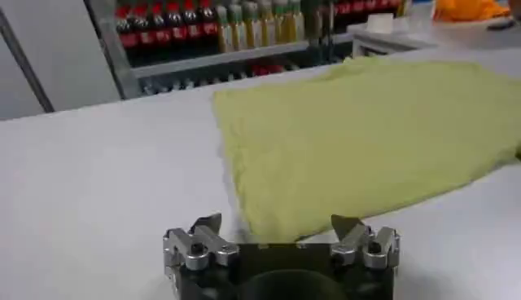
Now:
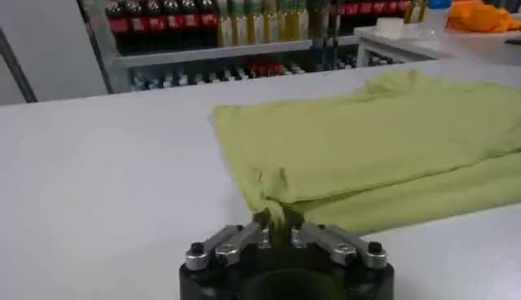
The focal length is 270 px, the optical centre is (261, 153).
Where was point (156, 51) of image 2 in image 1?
[164, 61]
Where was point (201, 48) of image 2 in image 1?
[205, 55]
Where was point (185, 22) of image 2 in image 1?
[188, 32]
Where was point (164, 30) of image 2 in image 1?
[170, 41]
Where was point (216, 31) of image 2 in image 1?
[217, 39]
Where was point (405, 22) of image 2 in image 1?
[395, 17]
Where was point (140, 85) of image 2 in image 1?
[150, 93]
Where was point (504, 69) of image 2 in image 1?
[479, 54]
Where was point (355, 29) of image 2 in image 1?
[348, 27]
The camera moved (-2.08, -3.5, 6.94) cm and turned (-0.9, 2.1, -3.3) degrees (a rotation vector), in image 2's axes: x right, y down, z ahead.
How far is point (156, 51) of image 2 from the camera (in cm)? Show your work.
Same point in image 1: (164, 61)
Lens distortion: small
Corrected for the turn = (164, 61) rotated by (0.9, -2.1, 3.3) degrees = (158, 49)
Disparity in x = 158 − 156 = 2 px, too small to triangulate
Depth by eye ≈ 116.3 cm
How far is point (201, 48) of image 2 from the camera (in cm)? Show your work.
Same point in image 1: (205, 55)
Lens distortion: small
Corrected for the turn = (205, 55) rotated by (0.9, -2.1, 3.3) degrees = (200, 46)
Disparity in y = 46 − 48 = -2 px, too small to triangulate
Depth by eye ≈ 119.7 cm
